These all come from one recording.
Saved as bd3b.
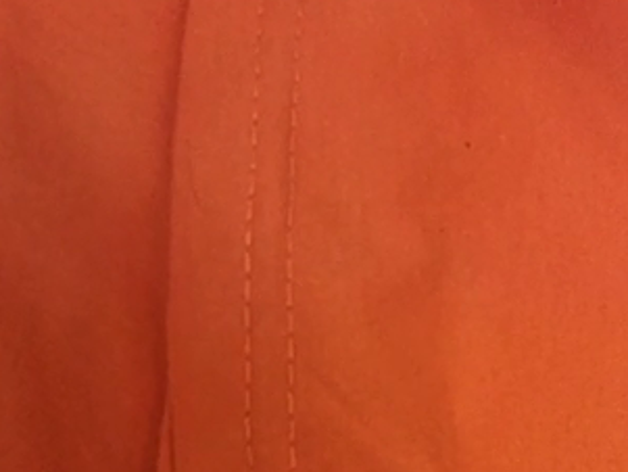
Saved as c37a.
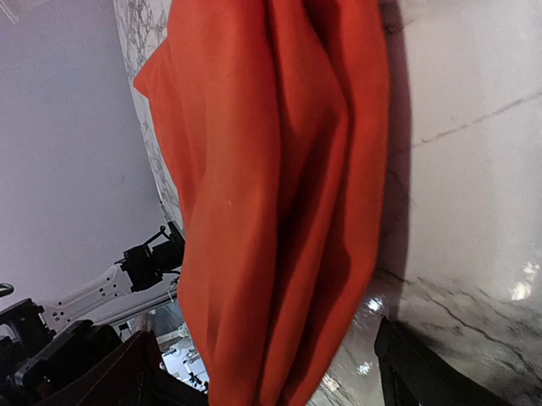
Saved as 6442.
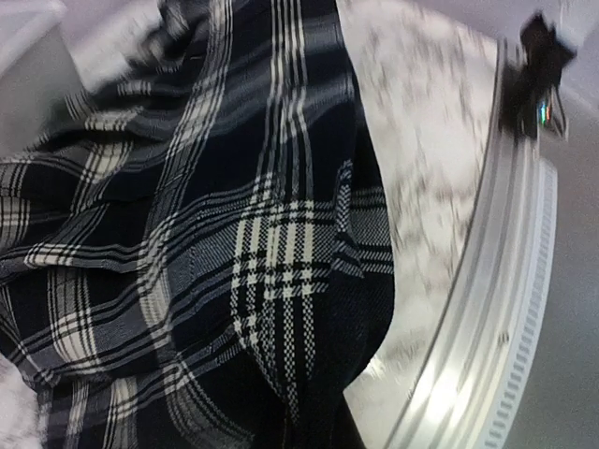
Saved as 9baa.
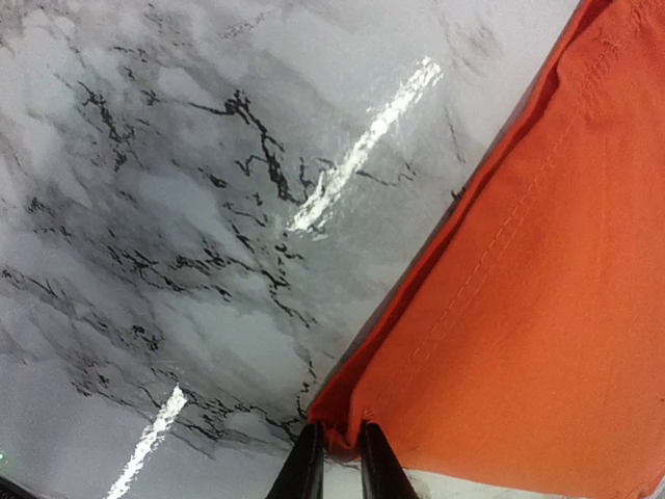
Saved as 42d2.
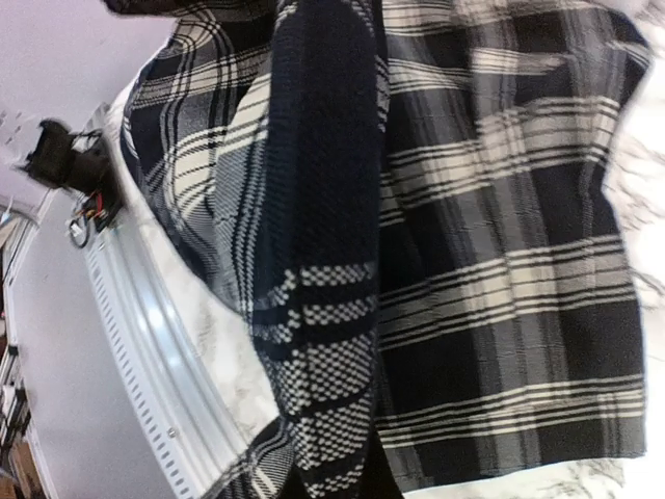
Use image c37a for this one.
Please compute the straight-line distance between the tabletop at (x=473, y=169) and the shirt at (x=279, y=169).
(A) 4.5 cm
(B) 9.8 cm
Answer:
(A) 4.5 cm
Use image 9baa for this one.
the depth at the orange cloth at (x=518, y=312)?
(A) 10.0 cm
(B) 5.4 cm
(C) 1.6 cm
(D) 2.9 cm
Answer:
(A) 10.0 cm
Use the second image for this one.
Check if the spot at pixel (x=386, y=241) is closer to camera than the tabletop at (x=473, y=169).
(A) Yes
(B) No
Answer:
(B) No
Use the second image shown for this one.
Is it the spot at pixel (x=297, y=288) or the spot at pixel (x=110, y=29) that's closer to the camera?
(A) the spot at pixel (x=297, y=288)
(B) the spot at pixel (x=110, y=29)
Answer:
(A) the spot at pixel (x=297, y=288)
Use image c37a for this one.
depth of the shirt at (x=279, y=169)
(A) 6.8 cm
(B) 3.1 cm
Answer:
(A) 6.8 cm
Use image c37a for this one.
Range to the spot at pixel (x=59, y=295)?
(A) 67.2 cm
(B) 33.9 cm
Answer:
(A) 67.2 cm
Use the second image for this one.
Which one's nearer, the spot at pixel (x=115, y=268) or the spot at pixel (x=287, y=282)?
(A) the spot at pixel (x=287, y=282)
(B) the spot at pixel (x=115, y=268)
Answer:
(A) the spot at pixel (x=287, y=282)
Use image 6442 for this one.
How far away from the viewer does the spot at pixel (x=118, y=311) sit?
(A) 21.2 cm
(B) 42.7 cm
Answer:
(A) 21.2 cm
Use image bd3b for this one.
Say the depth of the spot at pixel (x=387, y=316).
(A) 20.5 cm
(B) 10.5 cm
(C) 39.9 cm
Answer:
(B) 10.5 cm
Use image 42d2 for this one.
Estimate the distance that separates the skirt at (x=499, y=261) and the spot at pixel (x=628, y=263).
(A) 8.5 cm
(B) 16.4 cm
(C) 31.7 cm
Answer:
(A) 8.5 cm
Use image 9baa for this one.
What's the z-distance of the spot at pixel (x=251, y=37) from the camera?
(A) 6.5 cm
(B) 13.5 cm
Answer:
(A) 6.5 cm
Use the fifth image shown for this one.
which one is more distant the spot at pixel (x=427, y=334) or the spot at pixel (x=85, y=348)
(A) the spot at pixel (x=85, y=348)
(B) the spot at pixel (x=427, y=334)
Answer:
(A) the spot at pixel (x=85, y=348)
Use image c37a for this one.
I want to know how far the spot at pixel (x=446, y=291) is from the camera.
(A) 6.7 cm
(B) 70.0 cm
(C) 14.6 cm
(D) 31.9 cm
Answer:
(A) 6.7 cm
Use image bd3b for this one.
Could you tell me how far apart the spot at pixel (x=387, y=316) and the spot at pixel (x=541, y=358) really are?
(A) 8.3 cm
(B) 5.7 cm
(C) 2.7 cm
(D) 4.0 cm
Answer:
(C) 2.7 cm
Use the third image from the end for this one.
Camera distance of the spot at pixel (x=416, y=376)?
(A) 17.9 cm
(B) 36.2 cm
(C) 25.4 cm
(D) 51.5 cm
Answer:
(C) 25.4 cm
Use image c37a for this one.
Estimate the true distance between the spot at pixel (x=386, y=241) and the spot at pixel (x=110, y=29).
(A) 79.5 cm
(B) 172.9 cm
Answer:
(A) 79.5 cm
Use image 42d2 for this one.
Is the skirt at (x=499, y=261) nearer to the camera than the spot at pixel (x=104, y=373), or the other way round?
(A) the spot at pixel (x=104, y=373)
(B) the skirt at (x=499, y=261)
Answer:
(B) the skirt at (x=499, y=261)
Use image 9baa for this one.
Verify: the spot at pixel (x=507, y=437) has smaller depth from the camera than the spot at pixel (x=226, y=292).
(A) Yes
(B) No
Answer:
(B) No
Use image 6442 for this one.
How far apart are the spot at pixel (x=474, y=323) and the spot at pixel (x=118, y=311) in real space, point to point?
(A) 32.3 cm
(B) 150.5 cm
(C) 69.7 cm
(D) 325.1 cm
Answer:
(A) 32.3 cm
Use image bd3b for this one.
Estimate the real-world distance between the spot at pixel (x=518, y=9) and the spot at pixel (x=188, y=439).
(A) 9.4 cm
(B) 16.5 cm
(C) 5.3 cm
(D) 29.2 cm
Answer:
(A) 9.4 cm
